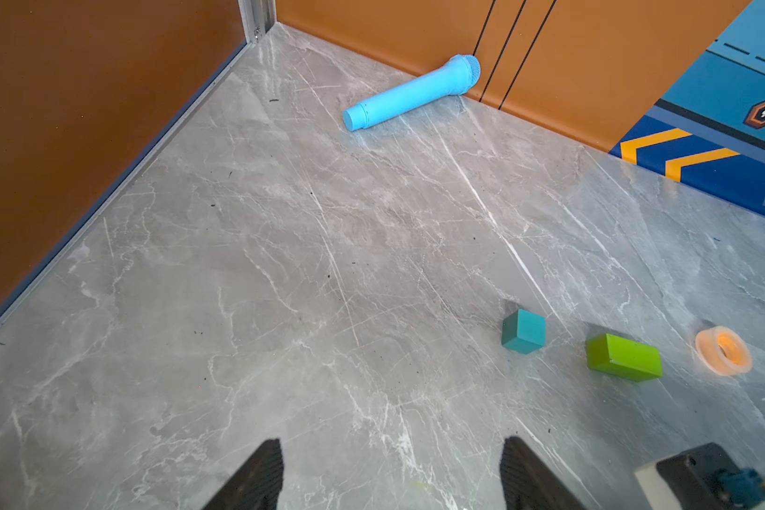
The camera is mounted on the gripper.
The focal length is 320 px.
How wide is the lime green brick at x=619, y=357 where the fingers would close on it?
37 mm

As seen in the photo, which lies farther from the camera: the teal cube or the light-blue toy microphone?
the light-blue toy microphone

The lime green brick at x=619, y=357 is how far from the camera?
317 mm

